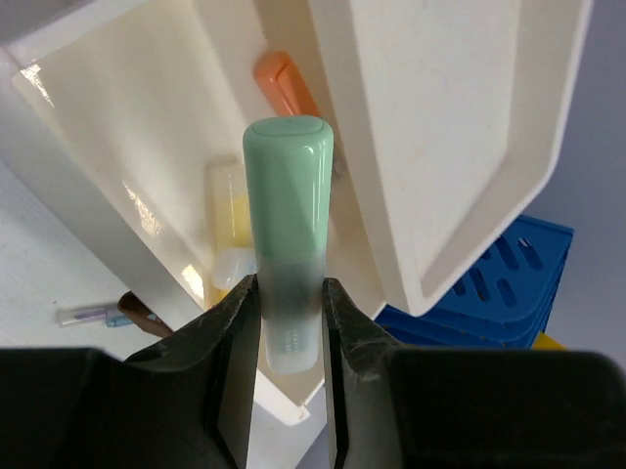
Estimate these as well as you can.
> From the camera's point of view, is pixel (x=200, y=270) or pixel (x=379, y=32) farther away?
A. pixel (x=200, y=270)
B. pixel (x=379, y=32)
A
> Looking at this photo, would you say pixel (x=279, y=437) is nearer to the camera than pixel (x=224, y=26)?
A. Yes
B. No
B
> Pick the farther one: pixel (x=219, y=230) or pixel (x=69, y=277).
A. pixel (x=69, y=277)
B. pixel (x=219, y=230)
A
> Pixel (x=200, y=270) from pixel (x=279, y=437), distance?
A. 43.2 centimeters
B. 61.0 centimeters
B
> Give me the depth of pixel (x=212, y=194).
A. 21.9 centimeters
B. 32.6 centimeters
A
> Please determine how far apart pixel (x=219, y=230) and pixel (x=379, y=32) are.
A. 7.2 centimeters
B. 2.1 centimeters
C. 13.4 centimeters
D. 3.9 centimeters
C
